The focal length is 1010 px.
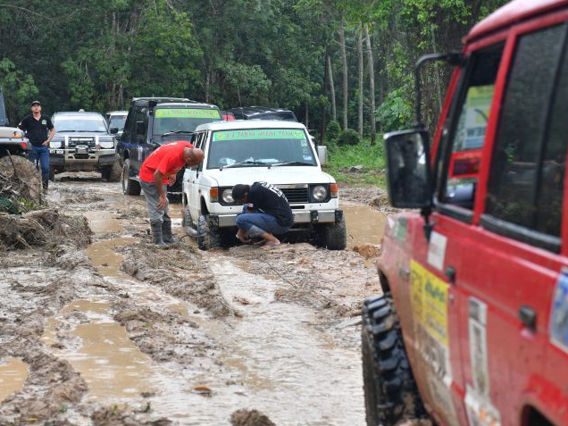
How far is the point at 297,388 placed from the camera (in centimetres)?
674

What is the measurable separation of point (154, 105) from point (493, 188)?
18.7 meters

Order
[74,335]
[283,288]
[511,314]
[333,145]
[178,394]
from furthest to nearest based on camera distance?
[333,145] > [283,288] > [74,335] > [178,394] > [511,314]

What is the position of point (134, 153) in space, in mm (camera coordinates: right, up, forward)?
(-3213, 1285, 21586)

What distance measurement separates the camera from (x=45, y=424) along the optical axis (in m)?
5.72

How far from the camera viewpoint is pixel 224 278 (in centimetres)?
1116

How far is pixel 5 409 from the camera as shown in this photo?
20.0ft

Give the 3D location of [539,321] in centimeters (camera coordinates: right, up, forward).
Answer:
(64, -27, 252)

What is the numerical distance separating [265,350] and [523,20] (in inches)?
205

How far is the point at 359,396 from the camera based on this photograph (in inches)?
256

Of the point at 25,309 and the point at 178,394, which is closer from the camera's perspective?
the point at 178,394

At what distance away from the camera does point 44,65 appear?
1735 inches

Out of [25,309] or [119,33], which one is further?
[119,33]

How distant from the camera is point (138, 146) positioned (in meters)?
21.1

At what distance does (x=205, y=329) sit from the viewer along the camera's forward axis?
8.59 meters

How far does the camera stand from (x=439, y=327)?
3500mm

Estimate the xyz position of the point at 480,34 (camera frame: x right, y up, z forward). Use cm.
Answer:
(68, 61, 346)

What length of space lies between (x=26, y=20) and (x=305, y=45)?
1305cm

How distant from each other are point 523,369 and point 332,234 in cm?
1073

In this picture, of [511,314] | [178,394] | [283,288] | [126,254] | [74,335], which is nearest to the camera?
[511,314]

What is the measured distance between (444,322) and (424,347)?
422mm

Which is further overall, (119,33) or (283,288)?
(119,33)

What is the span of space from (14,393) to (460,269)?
13.6 ft
